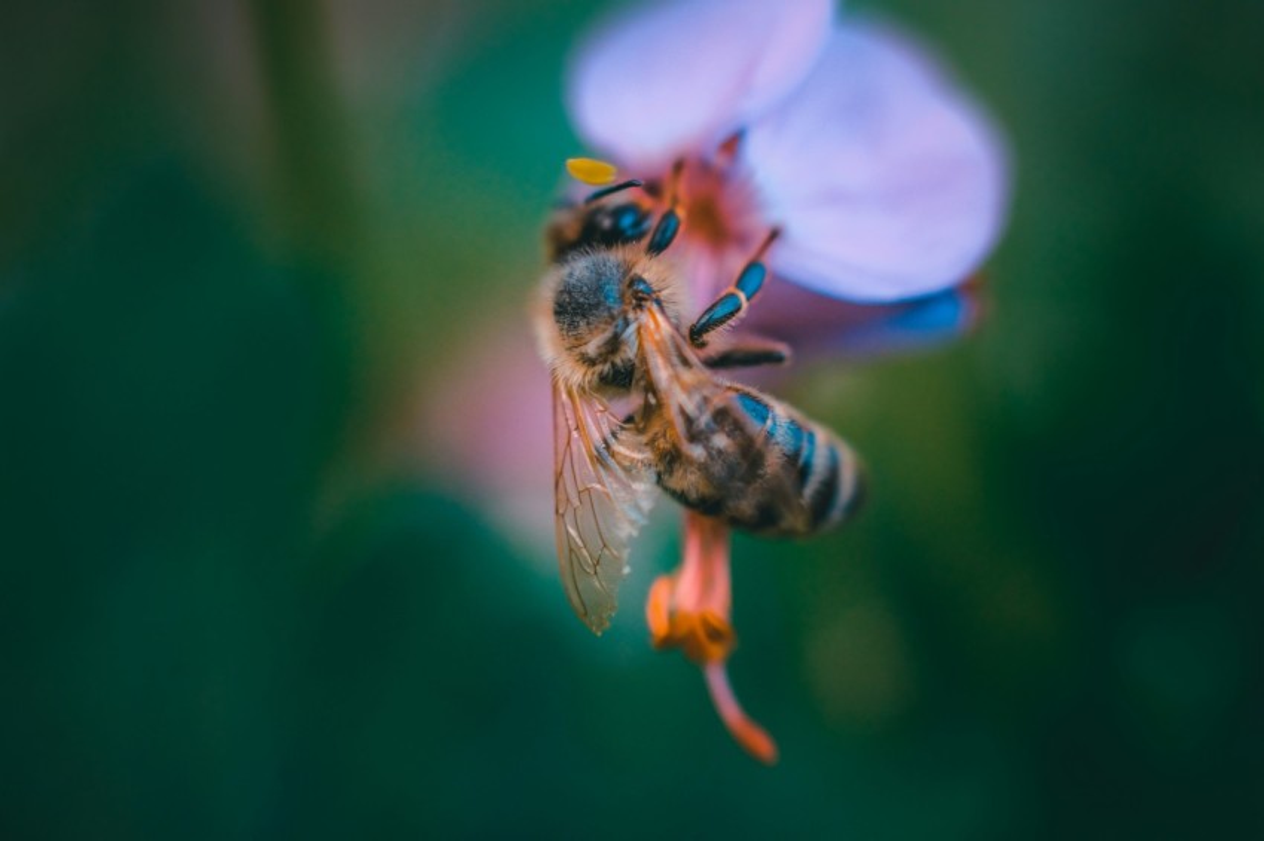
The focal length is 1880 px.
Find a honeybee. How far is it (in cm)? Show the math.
Pixel: (665, 398)
Opposite edges: (585, 202), (727, 523)
Size in pixels = sqrt((727 - 585)^2 + (523 - 202)^2) = 351 px
Actual size: about 1.0 cm
Distance = focal length * actual size / size in pixels = 1880 * 1.0 / 351 = 5.4 cm
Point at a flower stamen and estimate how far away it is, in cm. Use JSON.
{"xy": [705, 624], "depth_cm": 5.7}
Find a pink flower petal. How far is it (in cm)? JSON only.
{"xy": [878, 173], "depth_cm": 5.9}
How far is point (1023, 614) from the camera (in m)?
0.07
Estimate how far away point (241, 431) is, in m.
0.08
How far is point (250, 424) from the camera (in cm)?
7.6
